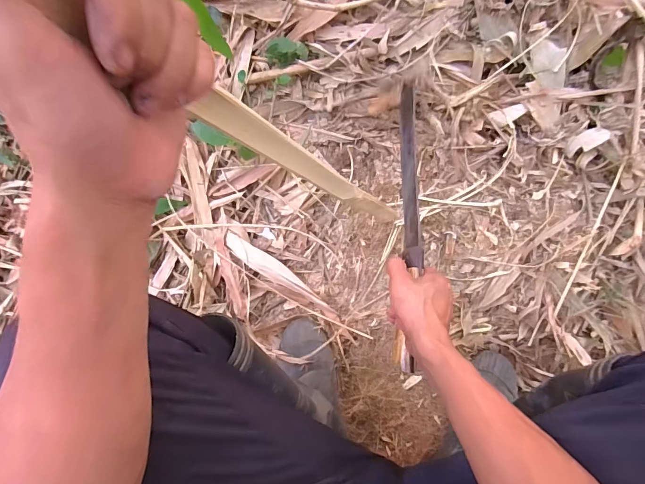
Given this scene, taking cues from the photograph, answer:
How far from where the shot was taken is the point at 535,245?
2.037 ft

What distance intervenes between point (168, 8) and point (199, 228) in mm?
547

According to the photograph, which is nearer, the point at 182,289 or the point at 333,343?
the point at 333,343

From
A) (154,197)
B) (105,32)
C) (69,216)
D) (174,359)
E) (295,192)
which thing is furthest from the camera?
(295,192)

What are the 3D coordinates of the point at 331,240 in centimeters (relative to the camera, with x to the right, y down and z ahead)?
(1.7, -0.3, 66.1)

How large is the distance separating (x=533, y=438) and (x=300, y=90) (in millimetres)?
641

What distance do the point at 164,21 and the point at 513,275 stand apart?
62.2 centimetres

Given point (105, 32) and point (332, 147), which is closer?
point (105, 32)

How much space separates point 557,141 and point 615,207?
16.9 centimetres

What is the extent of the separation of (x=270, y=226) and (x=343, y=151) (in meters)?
0.194

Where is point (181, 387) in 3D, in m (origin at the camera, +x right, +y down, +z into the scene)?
(-0.116, 0.120, 0.305)

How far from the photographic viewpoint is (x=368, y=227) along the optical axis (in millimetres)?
666

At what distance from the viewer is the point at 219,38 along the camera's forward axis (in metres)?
0.555

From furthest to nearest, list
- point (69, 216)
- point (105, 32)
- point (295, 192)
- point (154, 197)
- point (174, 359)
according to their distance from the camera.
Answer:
point (295, 192), point (174, 359), point (154, 197), point (69, 216), point (105, 32)

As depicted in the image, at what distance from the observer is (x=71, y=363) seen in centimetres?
19.9

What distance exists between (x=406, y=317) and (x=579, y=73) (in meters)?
0.596

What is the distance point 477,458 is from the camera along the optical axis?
330mm

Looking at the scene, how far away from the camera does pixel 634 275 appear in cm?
68.7

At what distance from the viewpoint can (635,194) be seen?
24.66 inches

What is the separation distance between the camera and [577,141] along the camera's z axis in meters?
0.642

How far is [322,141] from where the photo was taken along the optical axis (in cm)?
69.2

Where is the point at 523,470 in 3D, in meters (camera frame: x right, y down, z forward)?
(0.160, 0.181, 0.295)
